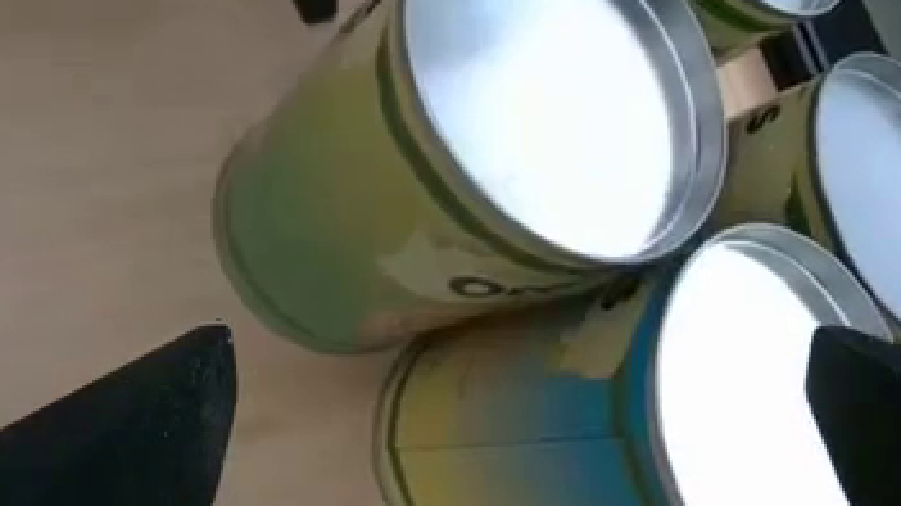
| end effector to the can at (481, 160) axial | 1.1 in |
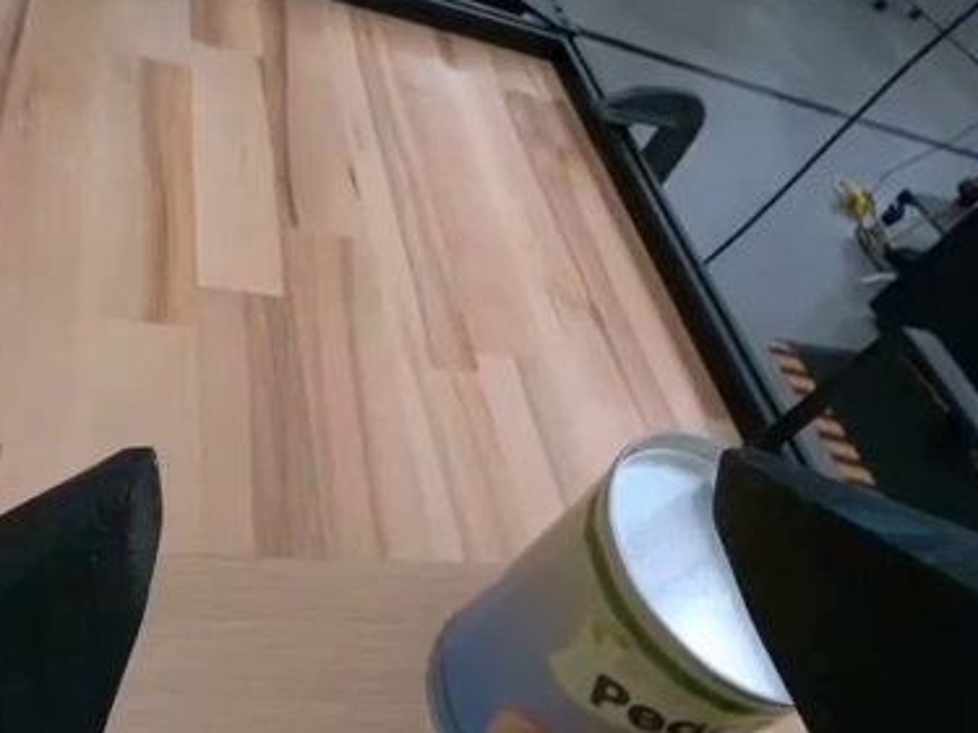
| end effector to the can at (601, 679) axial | 2.1 in |
